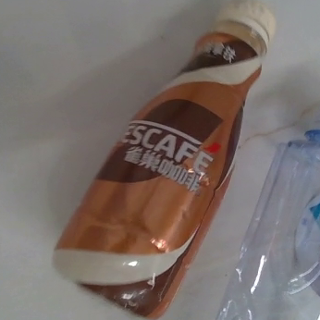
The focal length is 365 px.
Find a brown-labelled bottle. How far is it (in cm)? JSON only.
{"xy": [165, 199], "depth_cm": 14.6}
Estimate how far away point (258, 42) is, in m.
0.188
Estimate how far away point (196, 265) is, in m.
0.204
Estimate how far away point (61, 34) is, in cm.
20.8
